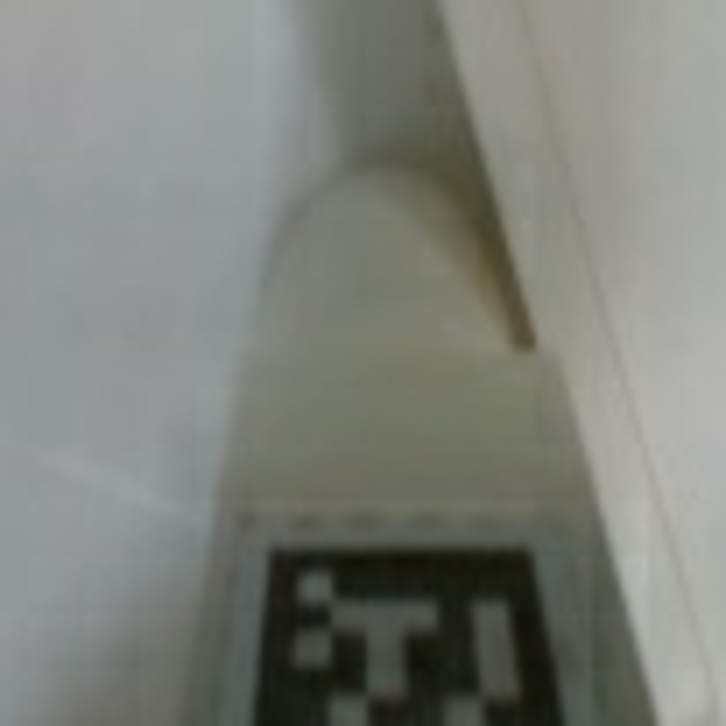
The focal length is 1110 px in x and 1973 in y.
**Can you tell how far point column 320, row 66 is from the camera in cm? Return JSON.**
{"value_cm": 12.8}

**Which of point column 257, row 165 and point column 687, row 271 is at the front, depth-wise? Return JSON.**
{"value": "point column 687, row 271"}

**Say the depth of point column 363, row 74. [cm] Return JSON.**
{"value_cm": 12.9}

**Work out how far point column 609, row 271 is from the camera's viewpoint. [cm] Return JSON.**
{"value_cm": 10.9}

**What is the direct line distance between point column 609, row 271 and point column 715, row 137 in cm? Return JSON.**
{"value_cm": 1.2}

